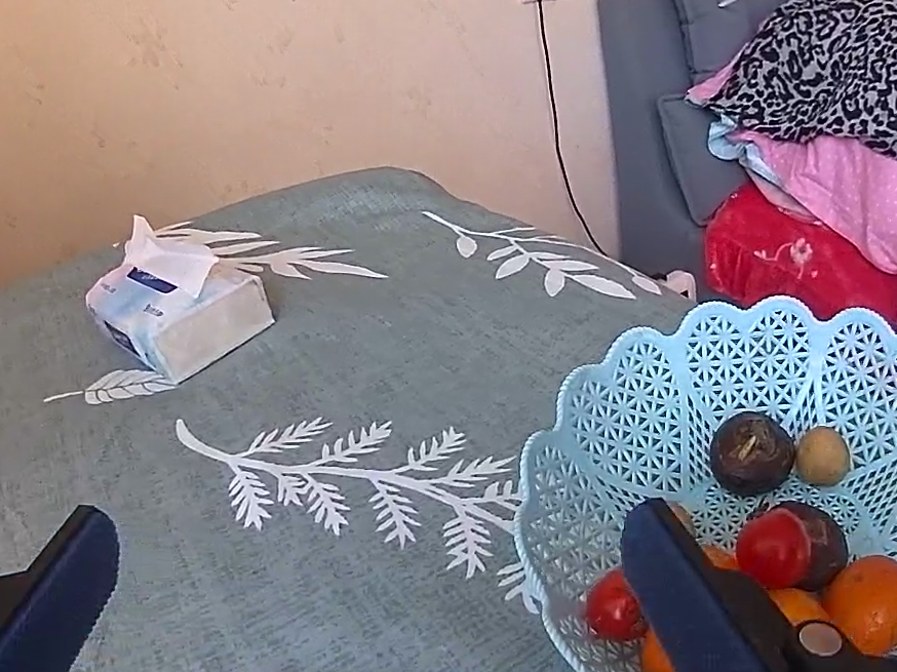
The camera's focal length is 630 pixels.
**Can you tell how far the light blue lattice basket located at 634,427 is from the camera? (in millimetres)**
I'd say 267 mm.

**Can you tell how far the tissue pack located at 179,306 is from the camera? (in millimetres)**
I'd say 407 mm.

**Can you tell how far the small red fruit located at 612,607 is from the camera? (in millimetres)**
I'd say 181 mm.

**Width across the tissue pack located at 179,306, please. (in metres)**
0.087 m wide.

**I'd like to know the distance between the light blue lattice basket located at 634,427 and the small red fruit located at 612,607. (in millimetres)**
Just about 106 mm.

